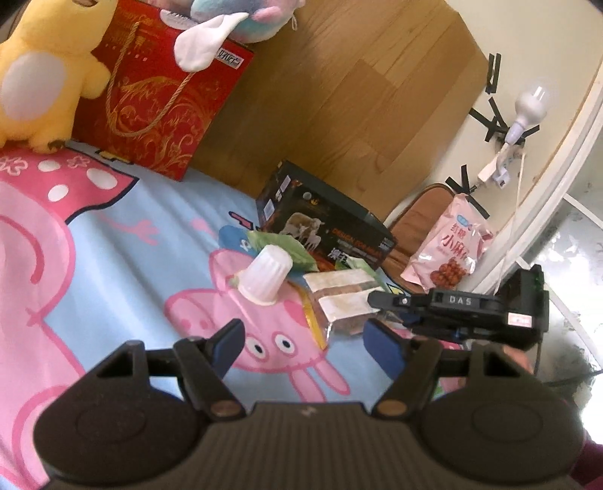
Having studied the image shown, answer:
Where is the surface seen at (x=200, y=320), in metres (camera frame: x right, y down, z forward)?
(-0.077, 0.044, 0.189)

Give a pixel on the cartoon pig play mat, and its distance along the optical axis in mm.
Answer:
(112, 234), 186 mm

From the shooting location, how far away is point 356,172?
51.1cm

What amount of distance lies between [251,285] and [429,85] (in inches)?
18.76

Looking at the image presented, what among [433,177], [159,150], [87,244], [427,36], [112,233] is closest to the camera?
[87,244]

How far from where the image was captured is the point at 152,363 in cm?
7.9

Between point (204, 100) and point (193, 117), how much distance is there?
26mm

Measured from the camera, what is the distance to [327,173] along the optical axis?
1.642 feet

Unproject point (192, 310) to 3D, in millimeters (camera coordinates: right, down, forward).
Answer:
(-84, 38, 190)

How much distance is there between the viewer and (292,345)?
0.229m

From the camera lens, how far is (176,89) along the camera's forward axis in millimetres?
261

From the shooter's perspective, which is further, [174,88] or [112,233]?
[174,88]

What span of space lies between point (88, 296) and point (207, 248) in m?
0.133

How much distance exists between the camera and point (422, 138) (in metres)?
0.482

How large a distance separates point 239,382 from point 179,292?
8.0 centimetres

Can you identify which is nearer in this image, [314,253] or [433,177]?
[314,253]

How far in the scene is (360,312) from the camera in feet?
0.893

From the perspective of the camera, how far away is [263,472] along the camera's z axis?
1.57 inches
